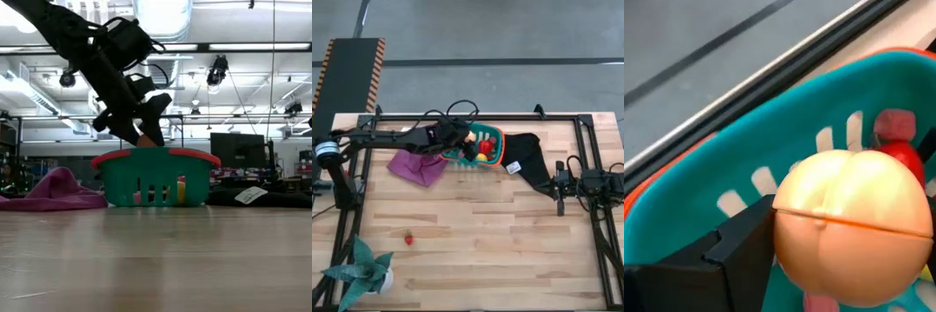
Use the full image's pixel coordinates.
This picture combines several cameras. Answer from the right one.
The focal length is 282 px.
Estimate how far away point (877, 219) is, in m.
0.076
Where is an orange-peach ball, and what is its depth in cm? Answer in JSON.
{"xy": [851, 228], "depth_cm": 7.5}
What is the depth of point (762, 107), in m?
0.149
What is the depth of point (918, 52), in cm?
17.6
